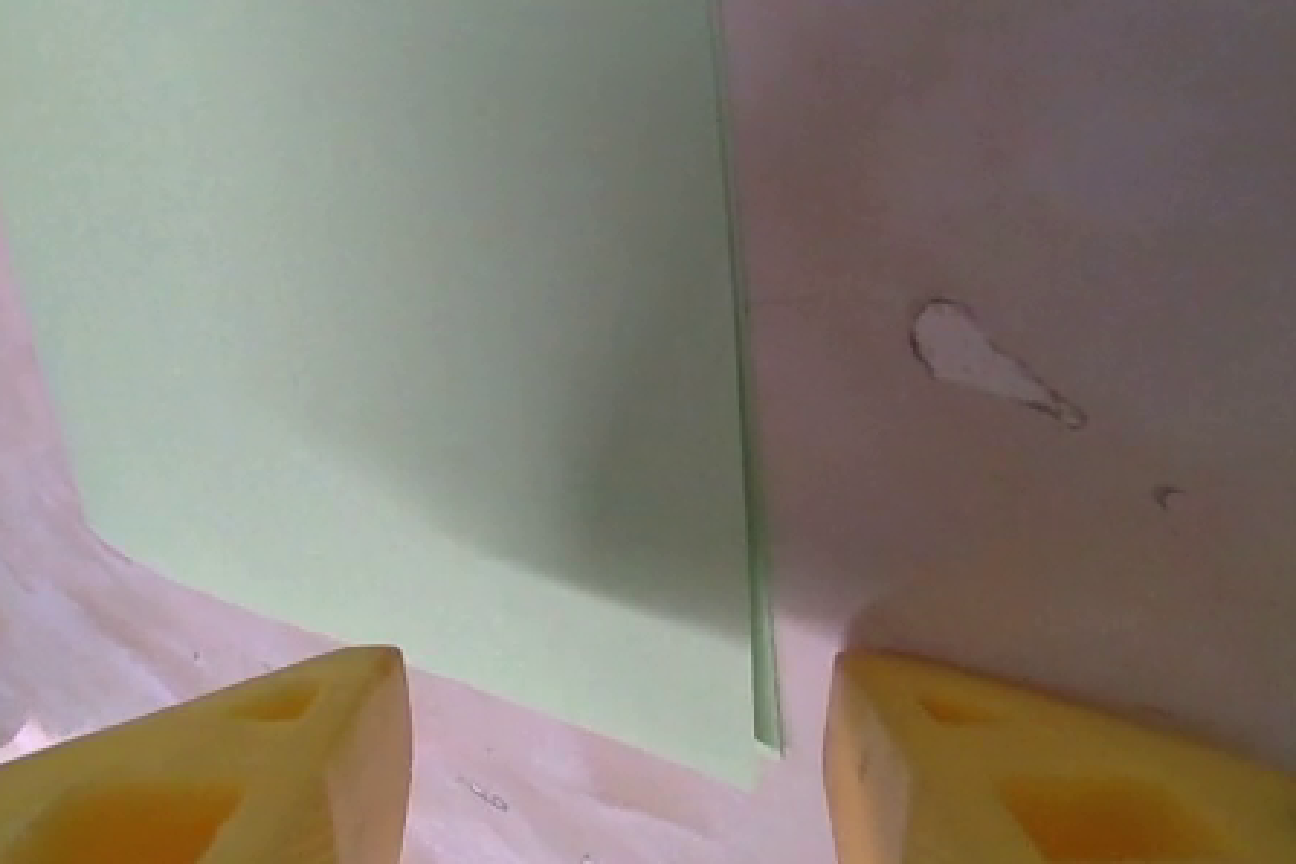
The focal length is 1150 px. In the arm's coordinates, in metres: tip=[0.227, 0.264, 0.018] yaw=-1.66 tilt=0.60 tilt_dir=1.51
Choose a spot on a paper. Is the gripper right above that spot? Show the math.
Paper: at (352, 146)
Going straight down, the gripper lands at: (677, 638)
Offset right in the picture ~ -0.033 m
Offset up in the picture ~ 0.039 m
Picture right, in the arm's axes = (cos(yaw), sin(yaw)) = (cos(-1.66), sin(-1.66)) = (-0.089, -0.996)
Picture up, in the arm's axes = (-sin(yaw), cos(yaw)) = (0.996, -0.089)
Move = offset right * picture right + offset up * picture up = -0.033 * (-0.089, -0.996) + 0.039 * (0.996, -0.089) = (0.042, 0.029) m
New position = tip + move = (0.227, 0.264) + (0.042, 0.029) = (0.269, 0.293) m
Length of the move = sqrt(0.042**2 + 0.029**2) = 0.051 m
Lined up (within 0.02 m)? 0.051 >= 0.02, so no
